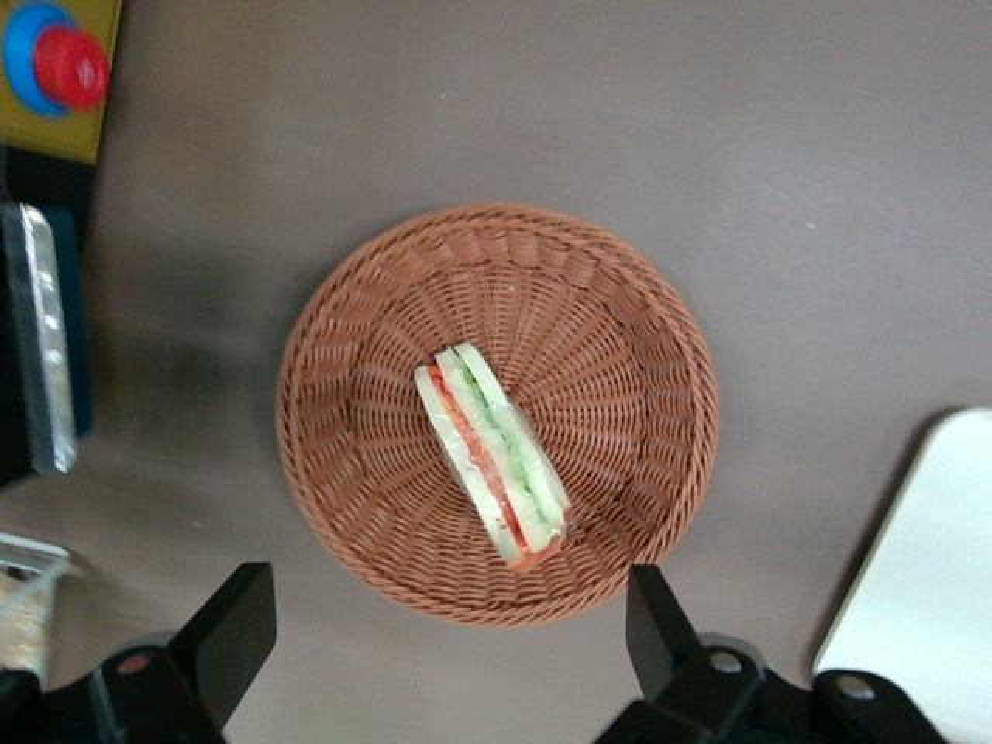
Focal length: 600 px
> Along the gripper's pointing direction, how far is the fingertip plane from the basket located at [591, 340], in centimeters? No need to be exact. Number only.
27
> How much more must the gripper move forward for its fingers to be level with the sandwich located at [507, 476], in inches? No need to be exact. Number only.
8
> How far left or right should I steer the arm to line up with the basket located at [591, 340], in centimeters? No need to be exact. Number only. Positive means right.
8
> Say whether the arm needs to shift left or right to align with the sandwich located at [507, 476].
right
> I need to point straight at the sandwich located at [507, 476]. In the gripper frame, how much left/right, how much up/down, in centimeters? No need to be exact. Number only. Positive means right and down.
[2, 4]
